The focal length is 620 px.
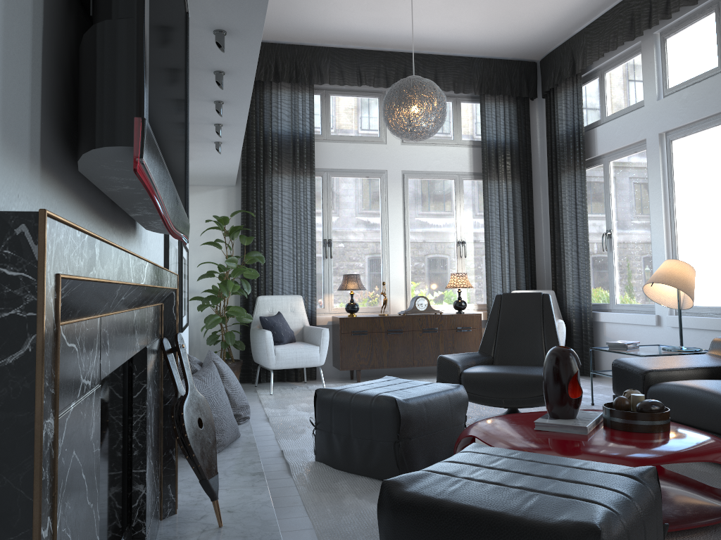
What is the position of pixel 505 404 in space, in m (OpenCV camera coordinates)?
(0.84, 0.92, 3.60)

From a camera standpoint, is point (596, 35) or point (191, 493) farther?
point (596, 35)

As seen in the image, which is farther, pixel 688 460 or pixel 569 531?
pixel 688 460

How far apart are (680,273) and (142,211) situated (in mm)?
3744

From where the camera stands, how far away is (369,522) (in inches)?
90.7

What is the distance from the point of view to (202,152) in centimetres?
457

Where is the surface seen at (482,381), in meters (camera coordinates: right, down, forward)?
(0.72, 0.80, 3.65)

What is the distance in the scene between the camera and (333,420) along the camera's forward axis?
9.82ft

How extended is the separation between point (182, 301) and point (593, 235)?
13.7 feet

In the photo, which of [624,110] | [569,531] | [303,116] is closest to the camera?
[569,531]

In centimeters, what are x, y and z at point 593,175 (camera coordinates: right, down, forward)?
(226, -68, 607)

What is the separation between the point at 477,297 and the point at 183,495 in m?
4.78

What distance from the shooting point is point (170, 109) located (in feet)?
3.97

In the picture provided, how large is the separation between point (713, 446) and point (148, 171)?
7.27ft

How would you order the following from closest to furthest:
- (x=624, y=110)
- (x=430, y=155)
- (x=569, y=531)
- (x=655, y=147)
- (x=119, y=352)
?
1. (x=119, y=352)
2. (x=569, y=531)
3. (x=655, y=147)
4. (x=624, y=110)
5. (x=430, y=155)

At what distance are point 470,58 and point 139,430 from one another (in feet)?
19.1

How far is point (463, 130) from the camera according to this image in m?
6.68

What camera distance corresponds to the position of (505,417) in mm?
2684

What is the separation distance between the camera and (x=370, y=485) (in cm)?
273

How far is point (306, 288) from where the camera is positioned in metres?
6.02

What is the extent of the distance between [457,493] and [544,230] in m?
5.64

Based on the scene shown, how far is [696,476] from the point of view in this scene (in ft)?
8.98

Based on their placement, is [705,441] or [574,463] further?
[705,441]
